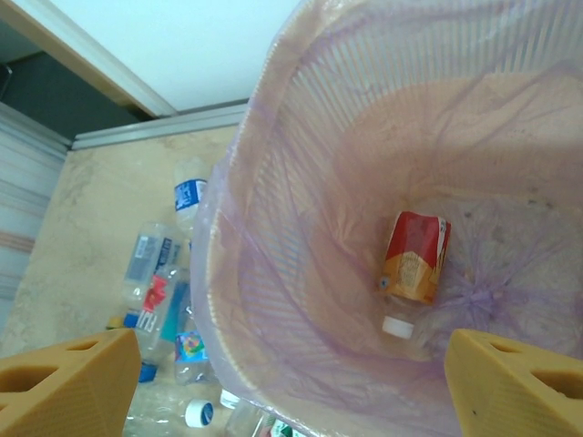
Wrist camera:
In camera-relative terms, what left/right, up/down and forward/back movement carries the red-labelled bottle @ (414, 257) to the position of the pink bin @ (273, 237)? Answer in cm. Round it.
Left: 14 centimeters; up: 3 centimeters; back: 16 centimeters.
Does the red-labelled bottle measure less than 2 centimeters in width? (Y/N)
N.
